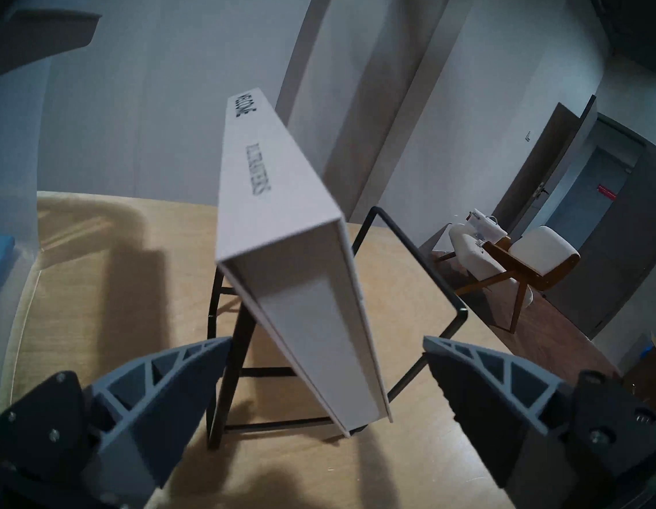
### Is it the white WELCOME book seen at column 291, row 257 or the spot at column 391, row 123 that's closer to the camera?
the white WELCOME book seen at column 291, row 257

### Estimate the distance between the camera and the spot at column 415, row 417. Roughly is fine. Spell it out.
twenty-four centimetres

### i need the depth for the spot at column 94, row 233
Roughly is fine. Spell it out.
twenty-eight centimetres

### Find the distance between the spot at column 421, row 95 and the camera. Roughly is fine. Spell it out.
one hundred forty-six centimetres

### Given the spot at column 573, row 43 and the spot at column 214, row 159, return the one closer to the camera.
the spot at column 214, row 159

